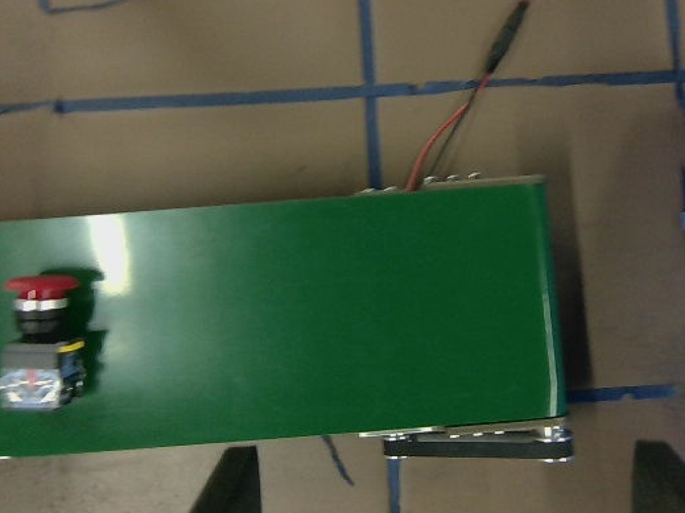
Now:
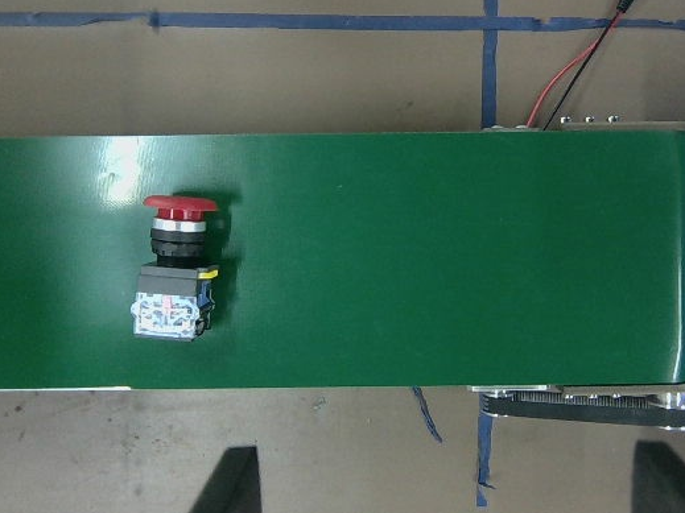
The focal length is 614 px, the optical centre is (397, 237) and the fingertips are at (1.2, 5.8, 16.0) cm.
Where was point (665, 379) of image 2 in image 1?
[541, 414]
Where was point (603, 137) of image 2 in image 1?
[464, 194]
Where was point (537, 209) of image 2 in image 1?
[406, 264]
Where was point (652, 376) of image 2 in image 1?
[528, 412]
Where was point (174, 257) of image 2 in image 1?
[37, 334]
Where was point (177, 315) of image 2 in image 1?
[41, 387]
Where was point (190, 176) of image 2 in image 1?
[56, 256]
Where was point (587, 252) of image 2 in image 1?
[457, 301]
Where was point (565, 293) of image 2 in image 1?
[438, 340]
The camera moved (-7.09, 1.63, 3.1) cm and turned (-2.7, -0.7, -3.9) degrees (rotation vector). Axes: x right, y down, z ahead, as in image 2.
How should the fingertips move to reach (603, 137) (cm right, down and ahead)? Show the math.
Same point in image 1: (464, 194)
Lens distortion: small
Corrected for the turn = (464, 194) rotated by (2.7, 0.7, 3.9) degrees = (476, 170)
Parallax in x = 476 - 603 = -127 px
Pixels from centre = 476 - 397 = 79 px
Depth = (focal length * move right - pixels from centre * move ahead) / parallax = (614 * (-7.09) - 79 * 3.1) / (-127) = (-4353.26 - 244.9) / (-127) = -4598.16 / (-127) = 36.2 cm
Right of the camera = (x - centre x) * depth / focal length = (603 - 397) * 36.2 / 614 = 12.1 cm
Down from the camera = (y - centre y) * depth / focal length = (137 - 237) * 36.2 / 614 = -5.9 cm
From the fingertips = (right, down, depth) - fingertips = (12.1, -5.9, 36.2) - (1.2, 5.8, 16.0) = (10.9, -11.7, 20.2) cm
Would the fingertips close on that exact spot? no
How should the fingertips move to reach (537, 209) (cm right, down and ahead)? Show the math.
Same point in image 1: (406, 264)
Lens distortion: small
Corrected for the turn = (406, 264) rotated by (2.7, 0.7, 3.9) degrees = (413, 236)
Parallax in x = 413 - 537 = -124 px
Pixels from centre = 413 - 397 = 16 px
Depth = (focal length * move right - pixels from centre * move ahead) / parallax = (614 * (-7.09) - 16 * 3.1) / (-124) = (-4353.26 - 49.6) / (-124) = -4402.86 / (-124) = 35.5 cm
Right of the camera = (x - centre x) * depth / focal length = (537 - 397) * 35.5 / 614 = 8.1 cm
Down from the camera = (y - centre y) * depth / focal length = (209 - 237) * 35.5 / 614 = -1.6 cm
From the fingertips = (right, down, depth) - fingertips = (8.1, -1.6, 35.5) - (1.2, 5.8, 16.0) = (6.9, -7.4, 19.5) cm
Would the fingertips close on that exact spot? no
